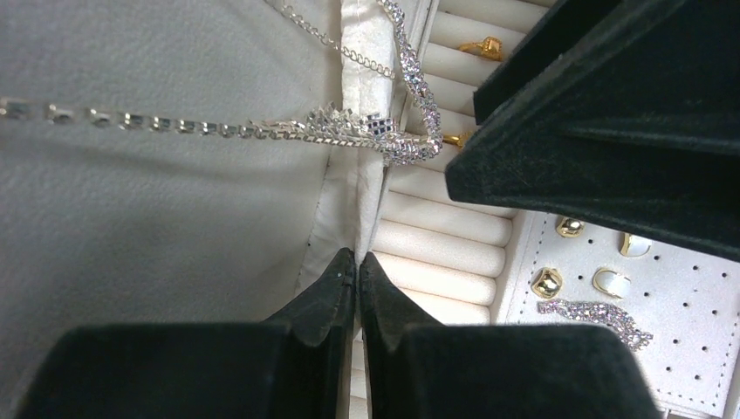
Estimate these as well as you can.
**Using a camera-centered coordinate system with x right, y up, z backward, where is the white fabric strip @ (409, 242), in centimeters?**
[2.0, -1.3, -16.5]

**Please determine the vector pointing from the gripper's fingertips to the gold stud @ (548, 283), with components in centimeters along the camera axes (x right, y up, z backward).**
[8.1, -1.2, -1.0]

